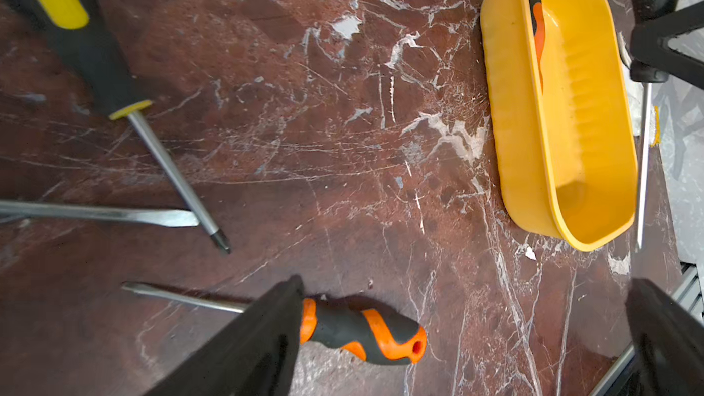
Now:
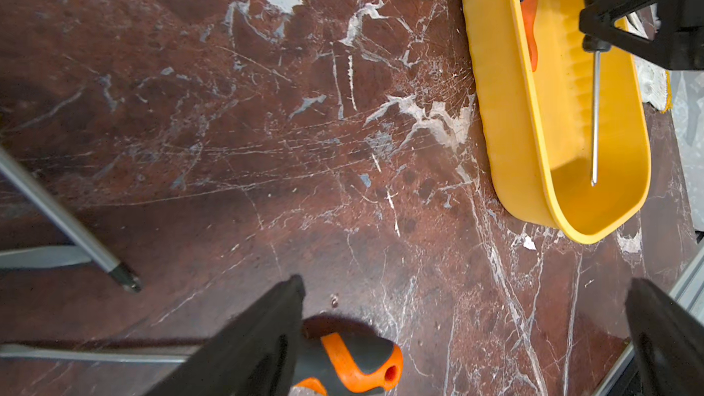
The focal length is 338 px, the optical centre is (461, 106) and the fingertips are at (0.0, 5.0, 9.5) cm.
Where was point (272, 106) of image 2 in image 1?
[332, 114]
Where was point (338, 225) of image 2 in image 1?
[376, 218]
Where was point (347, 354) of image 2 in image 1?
[384, 325]
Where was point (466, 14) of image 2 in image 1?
[486, 47]
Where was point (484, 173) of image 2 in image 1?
[494, 186]
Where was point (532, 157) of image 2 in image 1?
[539, 171]
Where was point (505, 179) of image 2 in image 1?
[513, 191]
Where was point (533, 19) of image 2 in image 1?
[540, 55]
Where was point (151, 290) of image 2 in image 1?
[237, 255]
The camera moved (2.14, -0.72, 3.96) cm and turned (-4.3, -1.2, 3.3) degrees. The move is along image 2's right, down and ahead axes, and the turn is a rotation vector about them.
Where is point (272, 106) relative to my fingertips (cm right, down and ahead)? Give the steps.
Same point in image 1: (332, 114)
Lens distortion: small
With the camera's turn undone = (332, 114) rotated by (4.3, 1.2, -3.3) degrees = (340, 96)
Shift in x = 340 - 272 = 68 px
Pixels from centre = 340 - 461 = -121 px
Depth = (focal length * move right - pixels from centre * move ahead) / shift = (338 * 2.14 - (-121) * 3.96) / 68 = (723.32 - (-479.16)) / 68 = 1202.48 / 68 = 17.7 cm
Right of the camera = (x - centre x) * depth / focal length = (272 - 461) * 17.7 / 338 = -9.9 cm
Down from the camera = (y - centre y) * depth / focal length = (106 - 106) * 17.7 / 338 = 0.0 cm
Offset = (right, down, depth) - fingertips = (-9.9, 0.0, 17.7) - (0.0, 5.0, 9.5) = (-9.9, -5.0, 8.2) cm
Is that point where the fingertips would close? no
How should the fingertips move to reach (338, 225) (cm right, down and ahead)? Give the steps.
Same point in image 1: (376, 218)
Lens distortion: small
With the camera's turn undone = (376, 218) rotated by (4.3, 1.2, -3.3) degrees = (391, 194)
Shift in x = 391 - 338 = 53 px
Pixels from centre = 391 - 461 = -70 px
Depth = (focal length * move right - pixels from centre * move ahead) / shift = (338 * 2.14 - (-70) * 3.96) / 53 = (723.32 - (-277.2)) / 53 = 1000.52 / 53 = 18.9 cm
Right of the camera: about -6.9 cm
Down from the camera: about 6.2 cm
Offset = (right, down, depth) - fingertips = (-6.9, 6.2, 18.9) - (0.0, 5.0, 9.5) = (-6.9, 1.2, 9.4) cm
Is that point where the fingertips would close? no
